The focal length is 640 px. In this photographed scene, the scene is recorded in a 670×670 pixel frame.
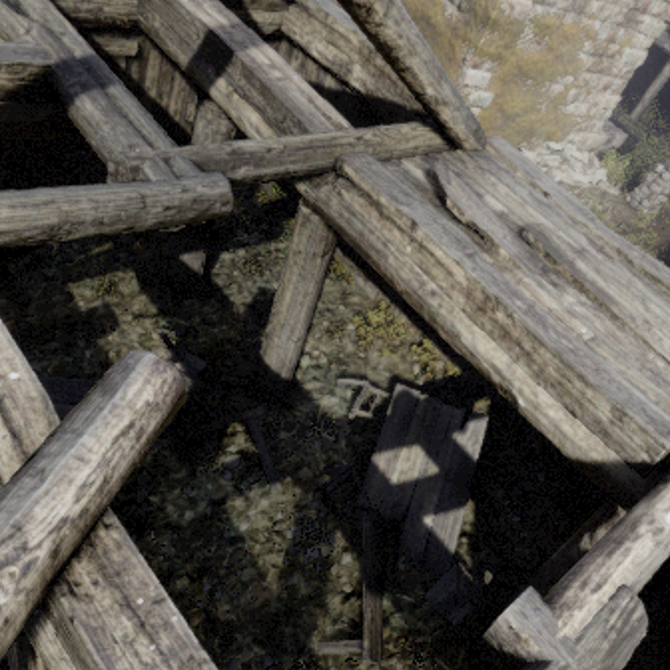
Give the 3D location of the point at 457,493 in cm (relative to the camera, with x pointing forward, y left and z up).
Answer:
(863, -172, -219)

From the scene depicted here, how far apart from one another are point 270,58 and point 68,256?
215 inches

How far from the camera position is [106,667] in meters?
2.95

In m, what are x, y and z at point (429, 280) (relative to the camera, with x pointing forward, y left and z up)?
(6.30, -0.97, 0.54)

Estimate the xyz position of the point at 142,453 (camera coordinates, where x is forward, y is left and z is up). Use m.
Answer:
(3.62, 1.01, -0.64)

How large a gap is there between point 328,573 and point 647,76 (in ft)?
81.0

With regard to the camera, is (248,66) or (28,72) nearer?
(28,72)

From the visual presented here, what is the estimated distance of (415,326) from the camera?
10.6m

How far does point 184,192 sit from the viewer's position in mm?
5592

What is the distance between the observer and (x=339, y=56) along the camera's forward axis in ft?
32.4

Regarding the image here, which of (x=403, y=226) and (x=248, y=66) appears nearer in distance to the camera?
(x=403, y=226)

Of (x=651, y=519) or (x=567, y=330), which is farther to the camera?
(x=567, y=330)

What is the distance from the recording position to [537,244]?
662 centimetres

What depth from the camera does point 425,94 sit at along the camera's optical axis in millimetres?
6808

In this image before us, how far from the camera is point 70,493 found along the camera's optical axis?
3.11 meters

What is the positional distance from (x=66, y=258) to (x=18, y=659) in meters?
8.43

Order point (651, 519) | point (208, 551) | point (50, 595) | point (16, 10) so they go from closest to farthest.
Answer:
1. point (50, 595)
2. point (651, 519)
3. point (16, 10)
4. point (208, 551)

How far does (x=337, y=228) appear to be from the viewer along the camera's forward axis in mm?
7103

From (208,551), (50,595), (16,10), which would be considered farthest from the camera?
(208,551)

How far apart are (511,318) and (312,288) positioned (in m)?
3.24

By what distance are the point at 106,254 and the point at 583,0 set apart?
11.7 m

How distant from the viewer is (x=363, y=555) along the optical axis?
8.03m

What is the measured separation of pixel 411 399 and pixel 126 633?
667 centimetres
